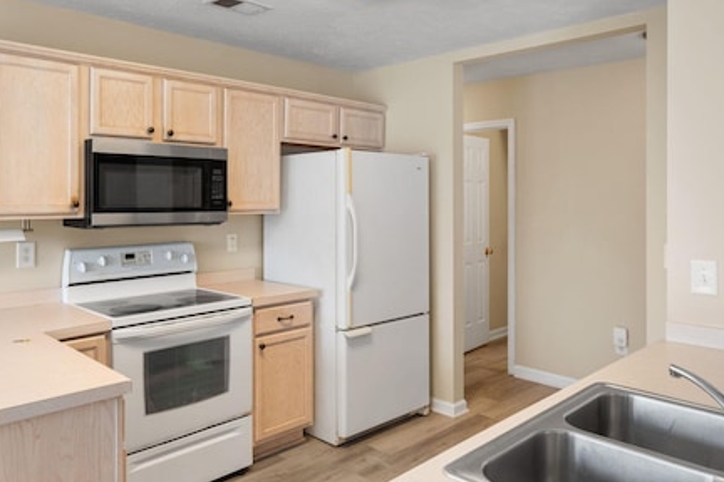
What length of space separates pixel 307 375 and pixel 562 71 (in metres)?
2.93

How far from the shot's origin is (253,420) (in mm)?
2992

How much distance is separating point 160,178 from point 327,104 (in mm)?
1256

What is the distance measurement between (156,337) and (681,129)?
7.36ft

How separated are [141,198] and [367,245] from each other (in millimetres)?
1267

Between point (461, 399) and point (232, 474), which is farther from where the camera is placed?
point (461, 399)

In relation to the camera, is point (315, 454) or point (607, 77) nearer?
point (315, 454)

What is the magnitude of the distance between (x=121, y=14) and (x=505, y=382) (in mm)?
3648

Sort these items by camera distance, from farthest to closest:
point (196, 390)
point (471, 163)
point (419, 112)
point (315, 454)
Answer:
point (471, 163) > point (419, 112) > point (315, 454) > point (196, 390)

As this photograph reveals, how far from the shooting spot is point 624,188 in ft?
13.6

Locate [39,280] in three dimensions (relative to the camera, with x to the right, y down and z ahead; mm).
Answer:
(-1541, 188, 2668)

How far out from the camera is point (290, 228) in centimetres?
347

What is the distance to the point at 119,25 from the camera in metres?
2.92

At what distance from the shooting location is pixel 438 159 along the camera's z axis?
3.75 meters

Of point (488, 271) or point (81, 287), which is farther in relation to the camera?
point (488, 271)

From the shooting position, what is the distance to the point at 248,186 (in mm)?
3204

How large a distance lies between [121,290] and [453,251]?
2.00m

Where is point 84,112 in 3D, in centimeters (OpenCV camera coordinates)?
(-124, -57, 251)

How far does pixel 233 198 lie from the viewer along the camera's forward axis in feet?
10.3

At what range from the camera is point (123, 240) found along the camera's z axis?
2987 millimetres

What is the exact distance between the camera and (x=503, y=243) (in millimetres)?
5780

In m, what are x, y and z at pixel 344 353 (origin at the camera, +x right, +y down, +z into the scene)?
(-0.10, 0.63, 3.24)

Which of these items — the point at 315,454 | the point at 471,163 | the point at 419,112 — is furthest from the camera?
the point at 471,163
